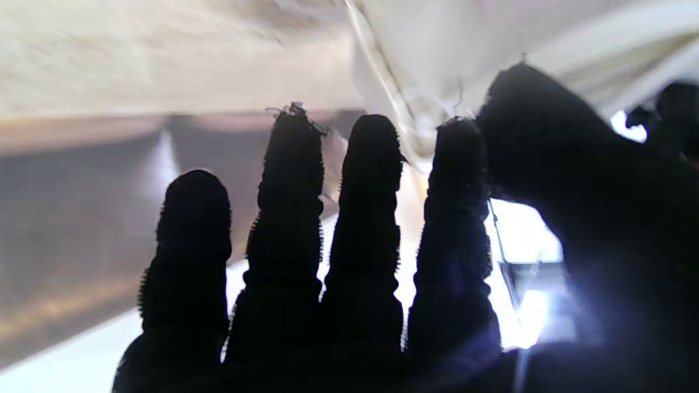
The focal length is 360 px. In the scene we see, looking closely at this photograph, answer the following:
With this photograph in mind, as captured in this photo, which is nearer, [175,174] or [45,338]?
[45,338]

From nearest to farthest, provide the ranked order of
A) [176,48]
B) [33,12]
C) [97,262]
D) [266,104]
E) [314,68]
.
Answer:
1. [33,12]
2. [176,48]
3. [97,262]
4. [314,68]
5. [266,104]

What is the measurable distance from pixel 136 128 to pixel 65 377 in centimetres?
26.8

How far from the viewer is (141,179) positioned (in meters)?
0.40

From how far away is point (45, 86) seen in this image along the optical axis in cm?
27.3

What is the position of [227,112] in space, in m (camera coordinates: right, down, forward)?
(-0.188, -0.130, 0.535)

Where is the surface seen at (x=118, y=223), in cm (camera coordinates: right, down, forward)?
(-24.9, 2.9, 37.1)

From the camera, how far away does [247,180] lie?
20.91 inches

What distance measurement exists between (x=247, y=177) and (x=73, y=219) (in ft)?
0.76

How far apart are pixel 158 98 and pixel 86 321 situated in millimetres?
236

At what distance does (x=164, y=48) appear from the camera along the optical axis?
268 mm

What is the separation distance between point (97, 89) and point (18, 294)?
7.52 inches

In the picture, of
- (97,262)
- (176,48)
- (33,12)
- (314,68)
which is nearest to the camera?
(33,12)

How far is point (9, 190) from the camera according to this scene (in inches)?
12.07

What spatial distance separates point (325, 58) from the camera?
386 mm

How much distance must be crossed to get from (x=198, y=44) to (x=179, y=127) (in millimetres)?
218

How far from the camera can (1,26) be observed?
18.6 centimetres

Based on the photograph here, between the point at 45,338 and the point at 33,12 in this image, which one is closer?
the point at 33,12

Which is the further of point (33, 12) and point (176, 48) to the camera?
point (176, 48)

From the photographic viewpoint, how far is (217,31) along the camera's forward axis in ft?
0.87

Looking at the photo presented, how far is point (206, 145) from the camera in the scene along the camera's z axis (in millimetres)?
493

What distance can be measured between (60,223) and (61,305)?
7.8 centimetres

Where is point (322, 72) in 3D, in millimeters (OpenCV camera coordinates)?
(-34, -154, 437)
